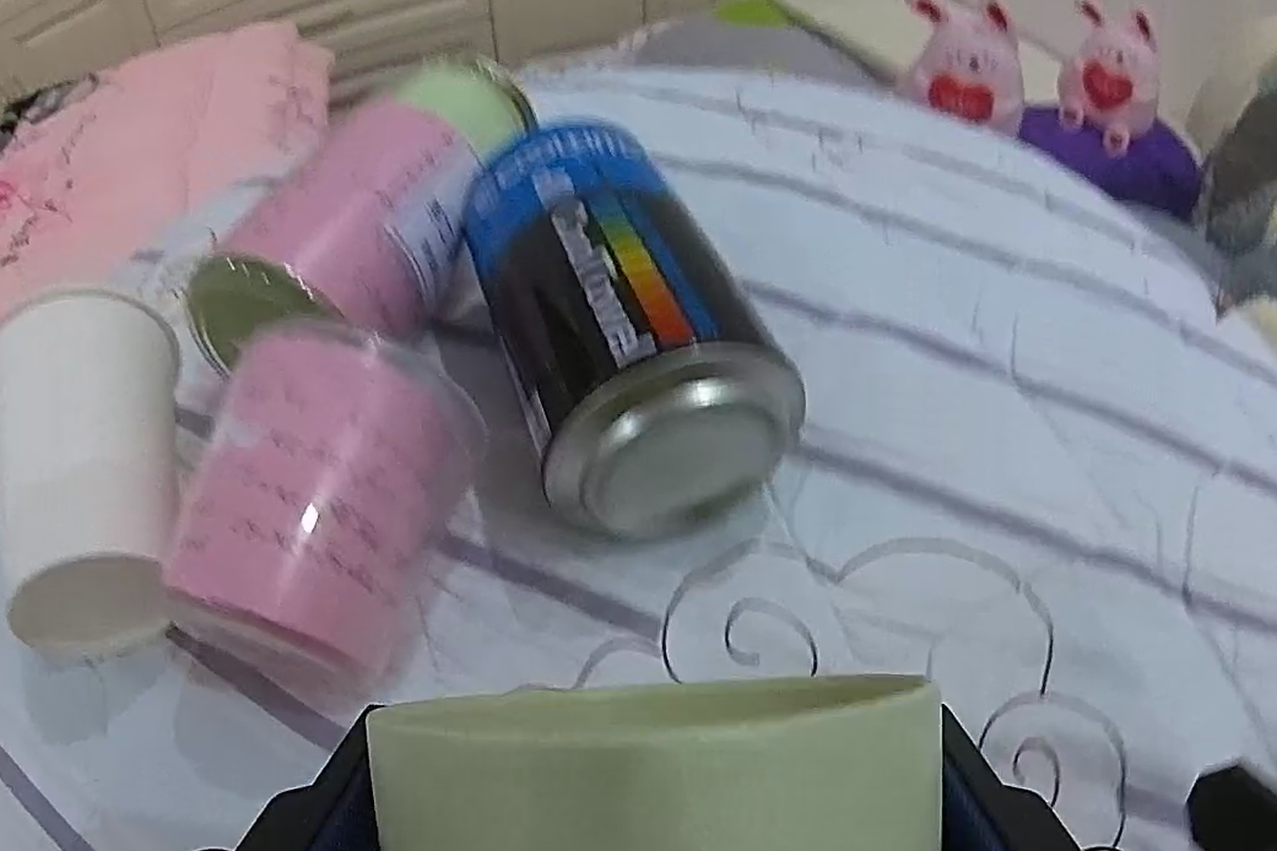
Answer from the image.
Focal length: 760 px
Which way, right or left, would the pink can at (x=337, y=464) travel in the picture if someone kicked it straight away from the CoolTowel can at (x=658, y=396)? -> Left.
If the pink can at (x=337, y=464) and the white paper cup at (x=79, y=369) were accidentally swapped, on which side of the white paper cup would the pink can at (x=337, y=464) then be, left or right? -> Left.
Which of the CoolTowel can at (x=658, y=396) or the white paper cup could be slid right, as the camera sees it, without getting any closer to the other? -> The CoolTowel can.
